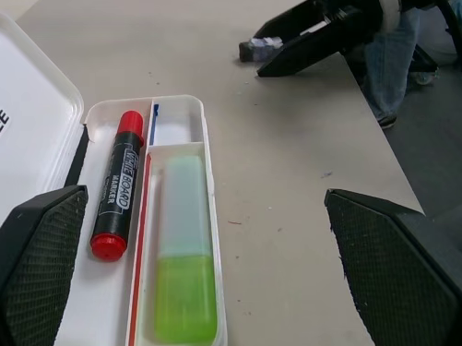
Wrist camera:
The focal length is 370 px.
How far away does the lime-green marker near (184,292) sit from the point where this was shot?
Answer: Maybe 15.5 cm.
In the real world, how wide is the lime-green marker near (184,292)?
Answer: Something like 2.5 cm.
